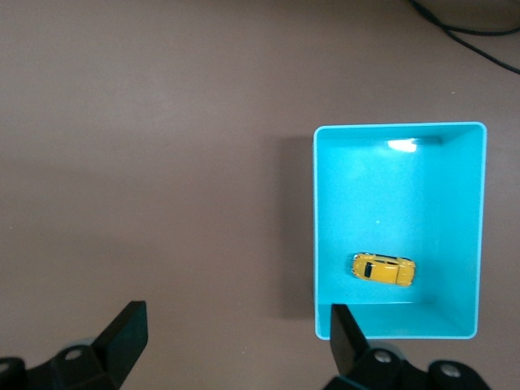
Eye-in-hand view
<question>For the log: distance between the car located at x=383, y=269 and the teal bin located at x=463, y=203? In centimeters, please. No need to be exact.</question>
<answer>about 16 centimeters</answer>
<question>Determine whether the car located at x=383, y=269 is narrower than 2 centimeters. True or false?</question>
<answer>false</answer>
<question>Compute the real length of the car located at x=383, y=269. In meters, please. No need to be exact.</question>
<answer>about 0.10 meters</answer>
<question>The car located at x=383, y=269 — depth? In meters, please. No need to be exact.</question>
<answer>about 0.52 meters</answer>
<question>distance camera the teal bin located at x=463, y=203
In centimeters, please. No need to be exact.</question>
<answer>about 45 centimeters</answer>
